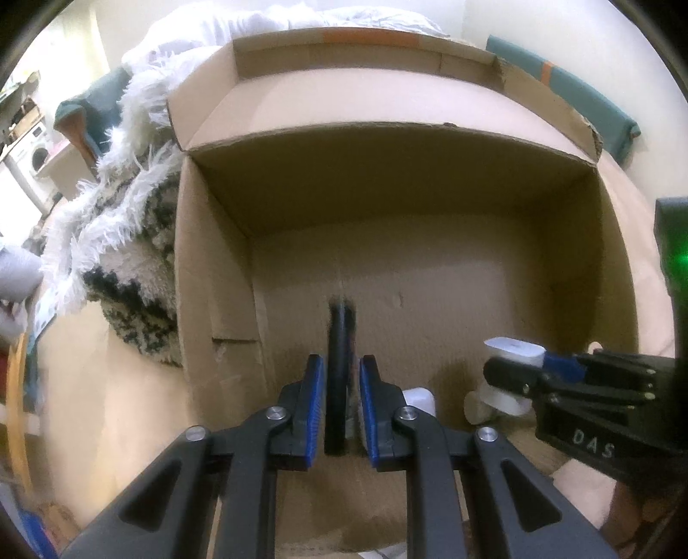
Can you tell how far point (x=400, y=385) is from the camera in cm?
17.8 cm
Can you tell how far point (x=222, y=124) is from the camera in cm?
10.4 cm
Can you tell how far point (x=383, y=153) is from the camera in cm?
11.8 cm
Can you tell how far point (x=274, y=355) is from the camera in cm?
17.8 cm
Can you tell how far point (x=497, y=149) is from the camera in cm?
11.5 cm
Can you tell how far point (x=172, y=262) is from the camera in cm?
15.3 cm
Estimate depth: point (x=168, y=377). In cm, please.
18.4 cm
